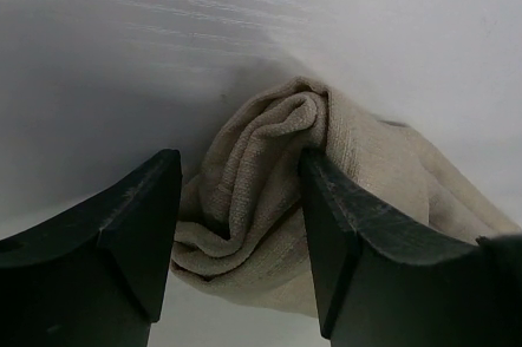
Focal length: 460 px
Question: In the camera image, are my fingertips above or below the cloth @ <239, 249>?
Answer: above

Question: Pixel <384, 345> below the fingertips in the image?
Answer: yes

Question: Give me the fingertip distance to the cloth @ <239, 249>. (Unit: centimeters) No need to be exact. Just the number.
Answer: 3

